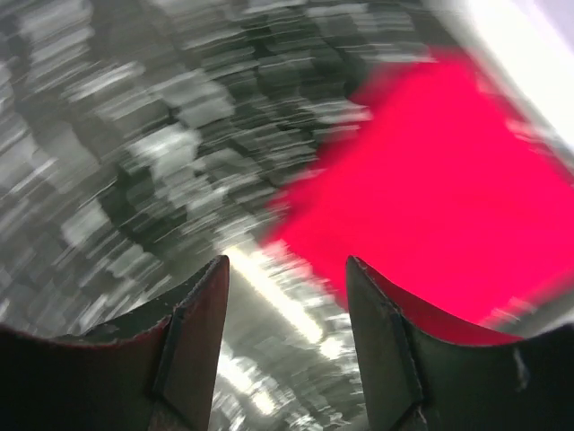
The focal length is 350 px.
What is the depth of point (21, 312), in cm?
39.7
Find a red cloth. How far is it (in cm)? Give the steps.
Pixel: (451, 206)
Edge pixels: (355, 139), (542, 300)
Size in pixels = √((542 - 355)² + (300 - 139)²) = 247 px
Real size ≈ 24.0 cm
Distance from the camera = focal length × real size / size in pixels = 350 × 24.0 / 247 = 34.0 cm
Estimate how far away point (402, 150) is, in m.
0.31
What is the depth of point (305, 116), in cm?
31.3
